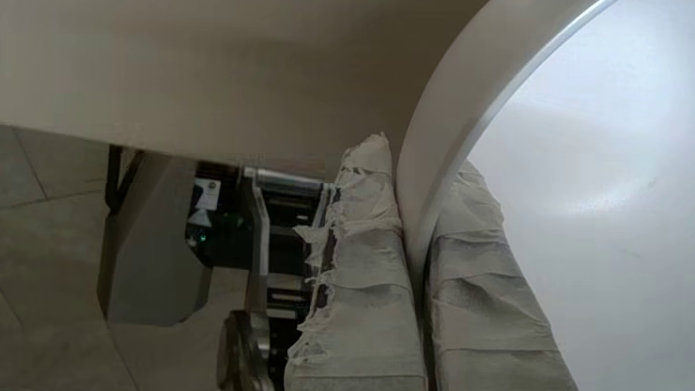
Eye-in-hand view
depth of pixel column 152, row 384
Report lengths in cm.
157.3
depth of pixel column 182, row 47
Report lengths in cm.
20.7
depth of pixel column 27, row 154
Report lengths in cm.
117.8
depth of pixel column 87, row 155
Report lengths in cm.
119.6
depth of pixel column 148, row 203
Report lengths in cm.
99.3
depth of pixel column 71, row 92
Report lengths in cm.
20.6
